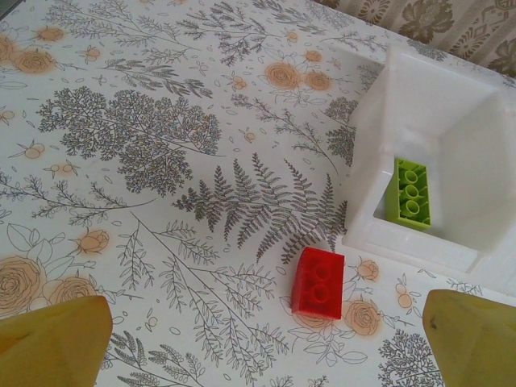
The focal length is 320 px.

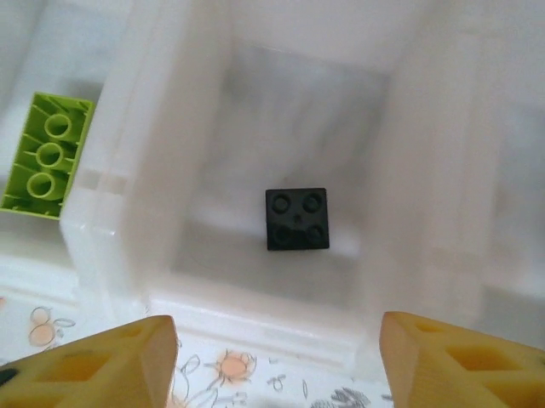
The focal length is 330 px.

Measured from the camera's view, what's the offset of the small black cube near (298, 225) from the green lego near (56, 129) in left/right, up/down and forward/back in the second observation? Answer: Right 0.128 m, down 0.050 m, back 0.005 m
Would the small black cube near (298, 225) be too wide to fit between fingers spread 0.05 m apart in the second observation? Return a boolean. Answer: False
